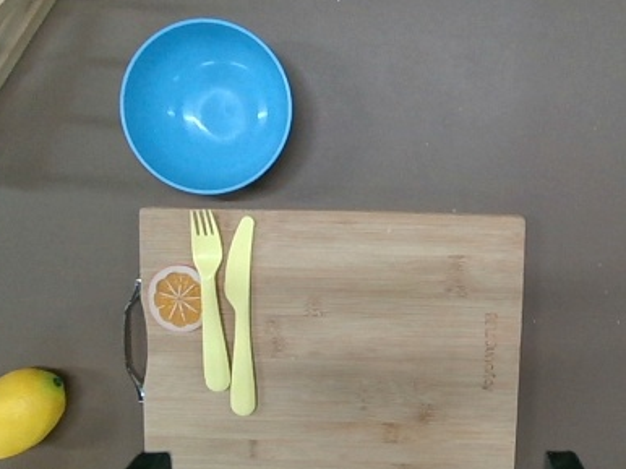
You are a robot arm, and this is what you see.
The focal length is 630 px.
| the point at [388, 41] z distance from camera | 53.1 cm |
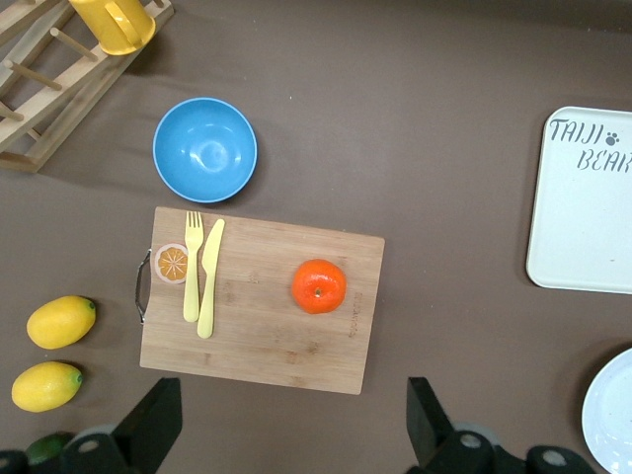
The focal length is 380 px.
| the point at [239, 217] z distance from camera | 54.7 cm |
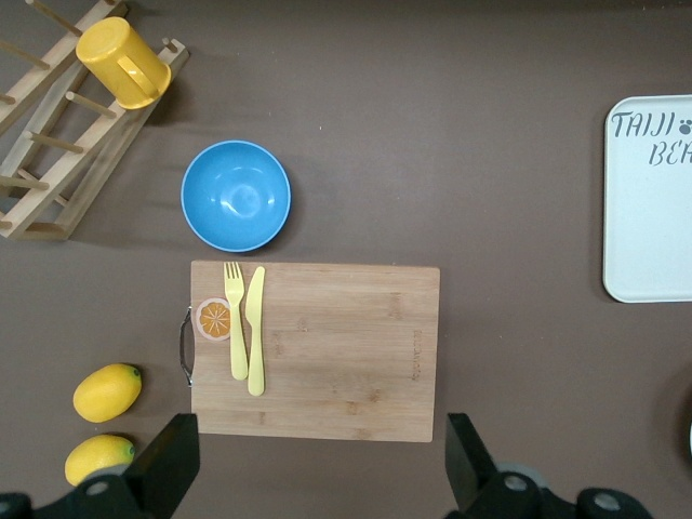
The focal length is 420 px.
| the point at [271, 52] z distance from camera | 55.2 cm |
